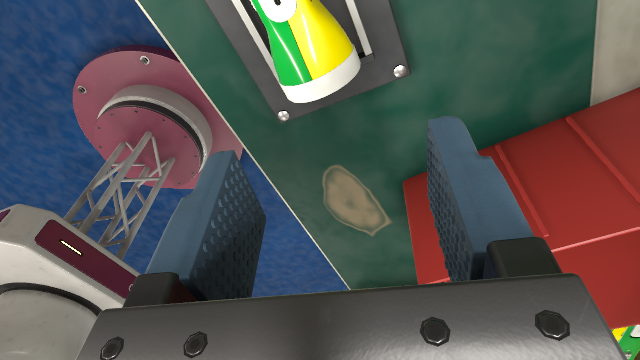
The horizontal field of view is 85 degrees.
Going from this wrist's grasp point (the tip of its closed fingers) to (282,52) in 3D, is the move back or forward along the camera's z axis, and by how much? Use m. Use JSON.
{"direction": "forward", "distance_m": 0.088}

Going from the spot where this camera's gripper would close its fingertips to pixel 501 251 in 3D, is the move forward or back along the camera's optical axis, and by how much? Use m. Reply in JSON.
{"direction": "back", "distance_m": 0.060}

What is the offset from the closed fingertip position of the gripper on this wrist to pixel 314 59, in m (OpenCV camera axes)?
(-0.010, -0.073, 0.086)

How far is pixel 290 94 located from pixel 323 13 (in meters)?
0.055

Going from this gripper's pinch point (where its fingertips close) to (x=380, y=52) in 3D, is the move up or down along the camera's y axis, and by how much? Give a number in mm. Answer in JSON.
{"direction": "up", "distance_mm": 95}

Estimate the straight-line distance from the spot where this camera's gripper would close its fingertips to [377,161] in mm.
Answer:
226

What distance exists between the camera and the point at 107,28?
1016mm

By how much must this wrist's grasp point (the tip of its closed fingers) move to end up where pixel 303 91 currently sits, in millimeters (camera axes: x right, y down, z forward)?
(-17, -56, 99)

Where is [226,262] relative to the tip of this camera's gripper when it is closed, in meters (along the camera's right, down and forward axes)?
(-0.035, 0.027, -0.024)

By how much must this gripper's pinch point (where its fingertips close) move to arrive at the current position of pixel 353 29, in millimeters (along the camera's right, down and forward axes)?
(18, -108, 125)

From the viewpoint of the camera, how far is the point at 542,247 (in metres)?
0.070

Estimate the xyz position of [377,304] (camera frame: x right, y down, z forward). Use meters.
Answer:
(0.010, 0.023, 0.063)

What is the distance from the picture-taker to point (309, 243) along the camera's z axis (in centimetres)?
168.0

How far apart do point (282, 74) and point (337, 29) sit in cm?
4.5

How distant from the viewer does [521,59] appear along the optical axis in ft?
0.904

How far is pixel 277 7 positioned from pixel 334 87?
5.8 cm

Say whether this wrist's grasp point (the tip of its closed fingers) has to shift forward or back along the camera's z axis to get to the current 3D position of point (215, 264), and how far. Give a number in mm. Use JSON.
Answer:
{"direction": "back", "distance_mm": 31}

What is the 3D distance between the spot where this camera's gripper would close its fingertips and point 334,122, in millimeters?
197

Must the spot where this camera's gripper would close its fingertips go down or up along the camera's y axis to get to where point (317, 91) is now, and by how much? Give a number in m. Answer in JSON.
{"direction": "up", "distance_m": 0.056}

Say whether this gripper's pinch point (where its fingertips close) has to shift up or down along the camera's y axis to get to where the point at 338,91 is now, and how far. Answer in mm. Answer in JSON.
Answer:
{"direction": "up", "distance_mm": 72}
